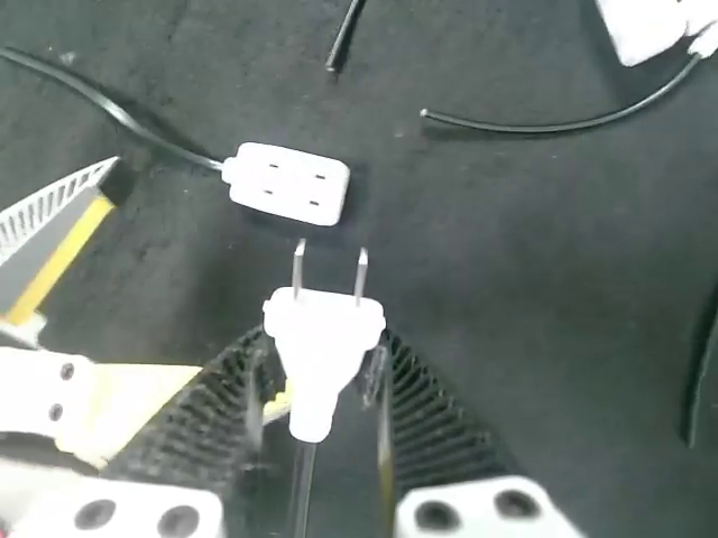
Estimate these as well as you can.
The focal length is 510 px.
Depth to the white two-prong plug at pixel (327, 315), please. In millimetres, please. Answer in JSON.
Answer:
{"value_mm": 119}
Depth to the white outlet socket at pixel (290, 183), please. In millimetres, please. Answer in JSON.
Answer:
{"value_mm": 233}
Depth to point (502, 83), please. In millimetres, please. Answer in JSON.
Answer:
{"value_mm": 235}
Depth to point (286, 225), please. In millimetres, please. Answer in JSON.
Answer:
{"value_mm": 252}
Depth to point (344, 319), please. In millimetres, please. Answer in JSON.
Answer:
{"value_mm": 119}
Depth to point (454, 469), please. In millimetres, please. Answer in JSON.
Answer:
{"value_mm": 83}
